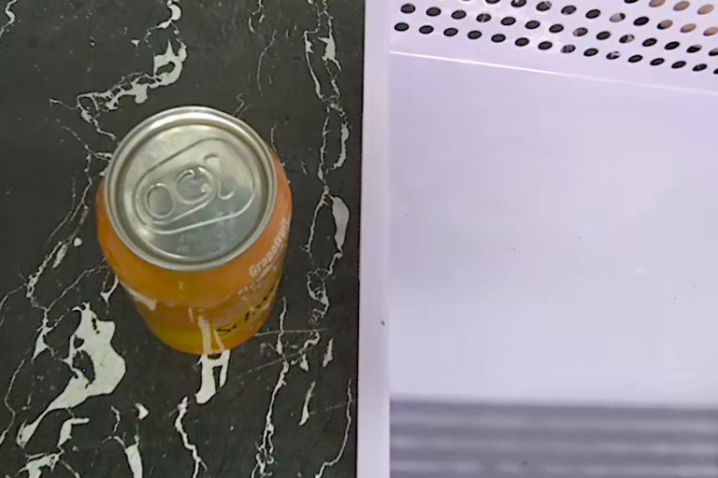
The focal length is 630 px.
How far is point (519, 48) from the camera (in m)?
0.37
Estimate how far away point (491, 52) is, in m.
0.38
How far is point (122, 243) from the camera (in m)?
0.19
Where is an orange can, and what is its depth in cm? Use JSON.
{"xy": [194, 192], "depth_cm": 20.2}
